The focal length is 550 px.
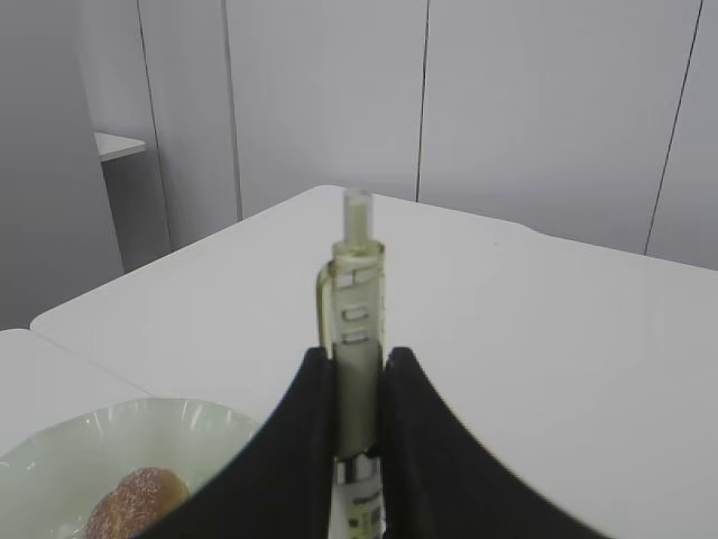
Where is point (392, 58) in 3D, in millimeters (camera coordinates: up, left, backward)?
(346, -57, -1011)

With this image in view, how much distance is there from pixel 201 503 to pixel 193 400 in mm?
401

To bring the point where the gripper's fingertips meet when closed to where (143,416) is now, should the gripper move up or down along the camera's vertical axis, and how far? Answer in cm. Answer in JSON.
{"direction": "down", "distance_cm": 10.5}

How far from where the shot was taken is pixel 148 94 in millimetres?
1484

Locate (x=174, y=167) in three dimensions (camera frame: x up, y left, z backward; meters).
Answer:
(0.222, 0.516, -1.527)

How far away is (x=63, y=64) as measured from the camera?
1207mm

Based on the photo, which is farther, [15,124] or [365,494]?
[15,124]

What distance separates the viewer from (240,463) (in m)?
0.076

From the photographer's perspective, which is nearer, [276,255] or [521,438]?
[521,438]

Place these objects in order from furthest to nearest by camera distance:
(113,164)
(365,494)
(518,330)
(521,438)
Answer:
(113,164), (518,330), (521,438), (365,494)

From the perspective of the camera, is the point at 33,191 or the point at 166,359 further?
the point at 33,191

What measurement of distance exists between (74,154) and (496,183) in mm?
951

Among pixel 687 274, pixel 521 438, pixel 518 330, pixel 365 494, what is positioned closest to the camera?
pixel 365 494

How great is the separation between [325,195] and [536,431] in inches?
26.78

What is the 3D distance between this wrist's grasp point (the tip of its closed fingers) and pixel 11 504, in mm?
364

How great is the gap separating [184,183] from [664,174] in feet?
3.824

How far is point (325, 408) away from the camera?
0.092 metres

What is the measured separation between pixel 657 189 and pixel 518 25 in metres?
0.341

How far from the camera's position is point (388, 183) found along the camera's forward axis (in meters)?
1.114

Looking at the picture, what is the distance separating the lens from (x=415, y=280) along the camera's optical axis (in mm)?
744

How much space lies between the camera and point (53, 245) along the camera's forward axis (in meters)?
1.290

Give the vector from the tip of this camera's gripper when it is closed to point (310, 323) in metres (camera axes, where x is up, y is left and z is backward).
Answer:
(-0.063, 0.058, -0.522)

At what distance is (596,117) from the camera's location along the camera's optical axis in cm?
88.2

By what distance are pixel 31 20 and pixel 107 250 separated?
1.799 ft

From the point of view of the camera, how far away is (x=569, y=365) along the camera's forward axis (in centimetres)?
56.9

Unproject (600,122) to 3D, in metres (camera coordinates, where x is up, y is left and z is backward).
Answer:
(0.199, -0.380, -0.880)

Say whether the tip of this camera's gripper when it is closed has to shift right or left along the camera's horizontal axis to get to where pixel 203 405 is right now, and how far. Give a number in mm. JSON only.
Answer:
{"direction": "left", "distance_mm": 123}
